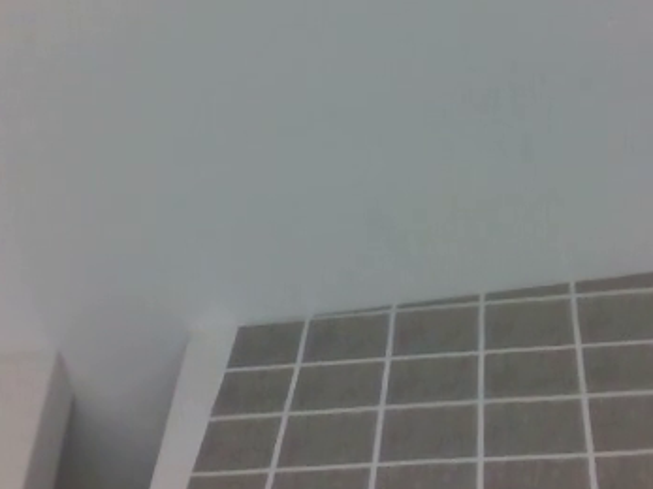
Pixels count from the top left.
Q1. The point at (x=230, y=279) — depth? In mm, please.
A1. 627

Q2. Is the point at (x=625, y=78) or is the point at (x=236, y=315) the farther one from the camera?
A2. point at (x=236, y=315)

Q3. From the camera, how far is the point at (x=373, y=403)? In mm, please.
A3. 573

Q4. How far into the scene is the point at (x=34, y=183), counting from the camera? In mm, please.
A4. 595

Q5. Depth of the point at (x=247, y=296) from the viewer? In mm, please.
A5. 633

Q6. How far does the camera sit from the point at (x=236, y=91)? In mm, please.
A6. 558

